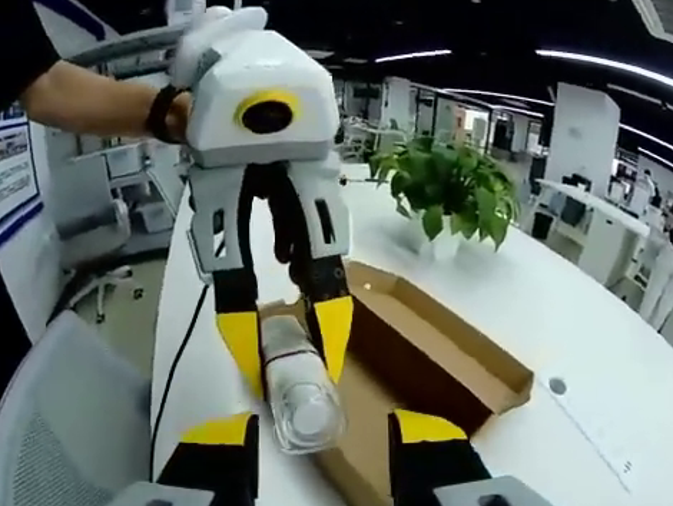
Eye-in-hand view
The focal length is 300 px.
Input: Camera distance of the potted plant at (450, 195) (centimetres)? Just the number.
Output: 61.4
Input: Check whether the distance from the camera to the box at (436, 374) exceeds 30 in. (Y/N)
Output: N
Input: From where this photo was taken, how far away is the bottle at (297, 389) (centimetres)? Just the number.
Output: 11.4
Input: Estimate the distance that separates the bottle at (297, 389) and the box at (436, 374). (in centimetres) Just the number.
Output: 25.7
